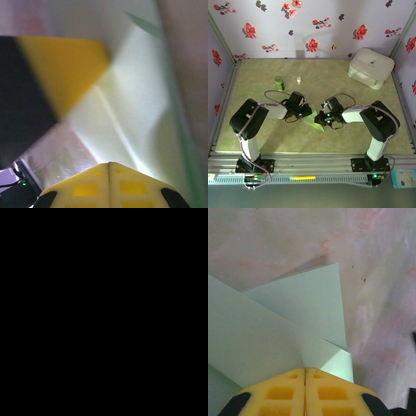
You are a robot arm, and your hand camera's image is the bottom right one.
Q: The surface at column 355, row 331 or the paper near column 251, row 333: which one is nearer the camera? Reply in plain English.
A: Between the surface at column 355, row 331 and the paper near column 251, row 333, the lens is nearest to the paper near column 251, row 333.
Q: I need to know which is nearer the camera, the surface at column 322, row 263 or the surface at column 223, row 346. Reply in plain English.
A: Between the surface at column 322, row 263 and the surface at column 223, row 346, the lens is nearest to the surface at column 223, row 346.
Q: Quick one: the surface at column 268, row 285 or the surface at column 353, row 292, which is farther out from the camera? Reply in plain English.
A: When the surface at column 353, row 292 and the surface at column 268, row 285 are compared by camera distance, the farther is the surface at column 353, row 292.
